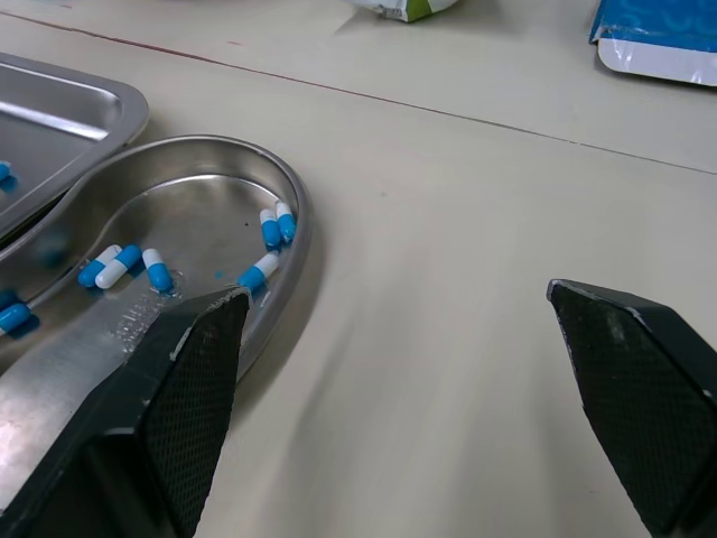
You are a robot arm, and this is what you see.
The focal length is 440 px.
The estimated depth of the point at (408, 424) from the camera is 5.5 in.
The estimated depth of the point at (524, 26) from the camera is 13.4 in.
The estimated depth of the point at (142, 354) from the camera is 2.6 in.
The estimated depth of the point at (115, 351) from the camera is 6.4 in.
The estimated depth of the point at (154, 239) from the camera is 7.8 in.
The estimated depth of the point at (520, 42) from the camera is 12.8 in.
